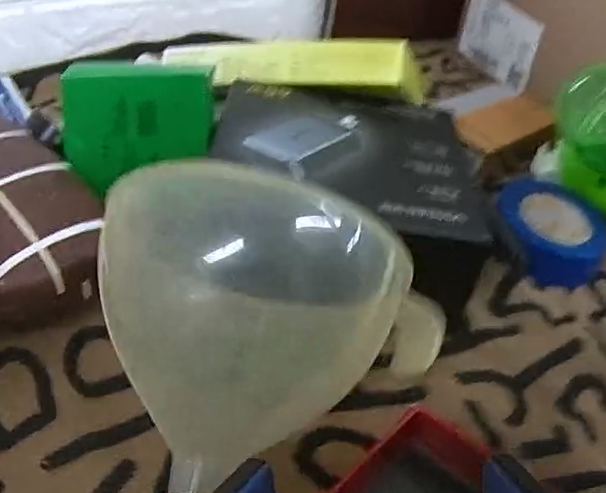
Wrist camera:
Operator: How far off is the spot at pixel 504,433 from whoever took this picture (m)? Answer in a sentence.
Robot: Looking through the camera, the spot at pixel 504,433 is about 0.196 m away.
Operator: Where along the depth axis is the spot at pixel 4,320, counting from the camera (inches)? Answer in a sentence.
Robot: The camera is separated from the spot at pixel 4,320 by 7.6 in.
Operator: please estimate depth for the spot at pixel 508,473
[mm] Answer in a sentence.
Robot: From the viewpoint of this photo, the spot at pixel 508,473 is 116 mm away.
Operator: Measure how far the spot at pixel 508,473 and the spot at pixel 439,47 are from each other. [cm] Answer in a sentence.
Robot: Between the spot at pixel 508,473 and the spot at pixel 439,47, the distance is 41.4 cm.
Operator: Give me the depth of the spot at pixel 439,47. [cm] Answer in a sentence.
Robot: Relative to the camera, the spot at pixel 439,47 sits at a depth of 47.2 cm.
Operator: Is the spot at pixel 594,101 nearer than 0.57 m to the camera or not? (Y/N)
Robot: Y
